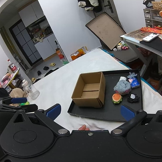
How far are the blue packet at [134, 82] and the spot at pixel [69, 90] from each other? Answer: 472 millimetres
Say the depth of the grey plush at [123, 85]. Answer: 461 millimetres
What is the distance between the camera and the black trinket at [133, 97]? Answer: 431 millimetres
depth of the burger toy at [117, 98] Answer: 463 millimetres
